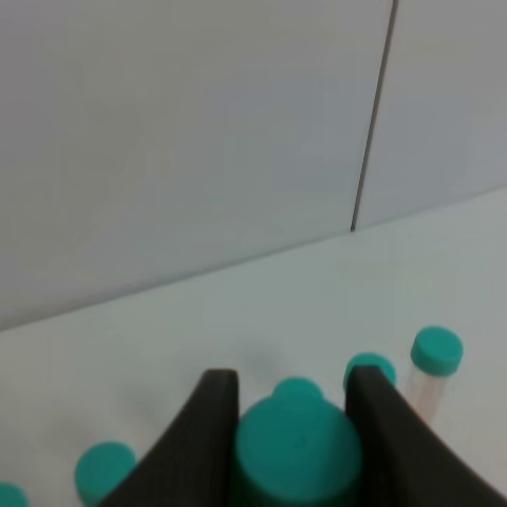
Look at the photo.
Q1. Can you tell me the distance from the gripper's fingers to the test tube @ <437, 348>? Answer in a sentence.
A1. From the end effector fingertips to the test tube @ <437, 348> it is 5.3 in.

